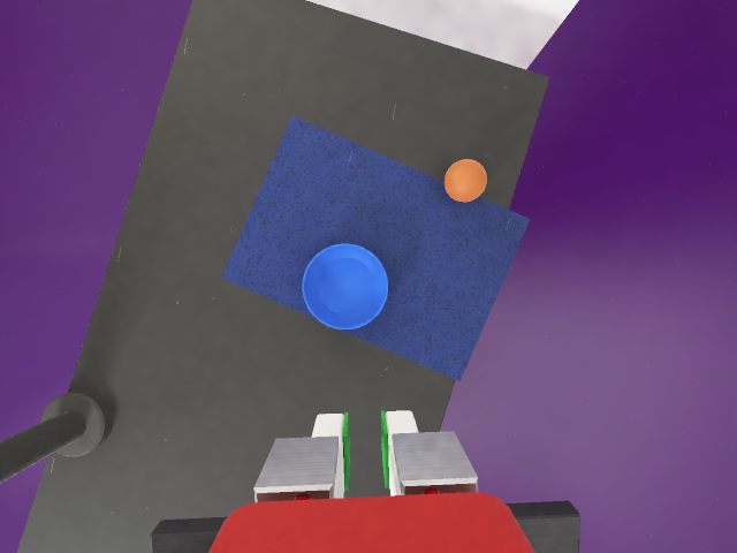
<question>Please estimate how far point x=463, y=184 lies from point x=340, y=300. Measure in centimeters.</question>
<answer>about 22.8 centimetres</answer>
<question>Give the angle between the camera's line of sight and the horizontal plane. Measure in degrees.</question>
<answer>about 90 deg</answer>
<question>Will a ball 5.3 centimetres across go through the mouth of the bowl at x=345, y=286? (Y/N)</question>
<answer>Y</answer>
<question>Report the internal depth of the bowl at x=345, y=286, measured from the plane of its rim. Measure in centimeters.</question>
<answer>about 2.8 centimetres</answer>
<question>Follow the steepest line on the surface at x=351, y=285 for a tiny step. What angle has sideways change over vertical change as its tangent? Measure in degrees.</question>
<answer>about 90 deg</answer>
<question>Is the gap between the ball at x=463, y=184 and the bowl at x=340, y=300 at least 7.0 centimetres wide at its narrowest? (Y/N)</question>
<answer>Y</answer>
